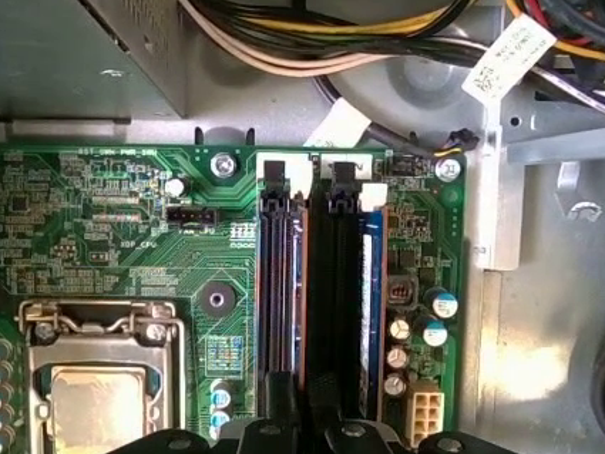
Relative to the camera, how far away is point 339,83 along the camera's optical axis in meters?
0.19

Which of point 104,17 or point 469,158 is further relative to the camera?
point 469,158

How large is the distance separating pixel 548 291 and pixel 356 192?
0.304 ft

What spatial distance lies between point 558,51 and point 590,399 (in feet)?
0.42

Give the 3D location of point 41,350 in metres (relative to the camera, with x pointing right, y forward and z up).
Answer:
(-0.084, 0.173, -0.040)

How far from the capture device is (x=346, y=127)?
0.18 m

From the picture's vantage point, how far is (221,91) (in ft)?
0.61

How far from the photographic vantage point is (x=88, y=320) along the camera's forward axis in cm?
17.6

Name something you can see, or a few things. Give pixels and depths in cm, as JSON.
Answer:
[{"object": "processor socket", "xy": [97, 397], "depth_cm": 17.5}]

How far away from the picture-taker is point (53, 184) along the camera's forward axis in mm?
174

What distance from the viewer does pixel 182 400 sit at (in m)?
0.18

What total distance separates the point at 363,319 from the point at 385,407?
0.04 m

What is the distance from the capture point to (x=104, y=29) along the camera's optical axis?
82 millimetres

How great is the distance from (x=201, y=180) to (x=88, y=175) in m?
0.04

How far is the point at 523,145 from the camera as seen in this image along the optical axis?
0.584ft

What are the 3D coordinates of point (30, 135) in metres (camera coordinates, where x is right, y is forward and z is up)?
(-0.088, 0.175, 0.029)

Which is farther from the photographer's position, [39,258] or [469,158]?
[469,158]

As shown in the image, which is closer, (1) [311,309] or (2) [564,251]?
(1) [311,309]
